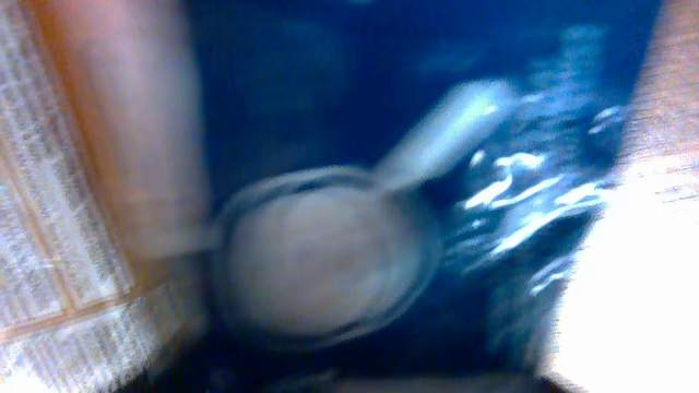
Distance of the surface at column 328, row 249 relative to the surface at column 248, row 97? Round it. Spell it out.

four centimetres

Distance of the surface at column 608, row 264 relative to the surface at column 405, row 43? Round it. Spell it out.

ten centimetres

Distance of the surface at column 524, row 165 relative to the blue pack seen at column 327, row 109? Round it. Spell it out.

six centimetres

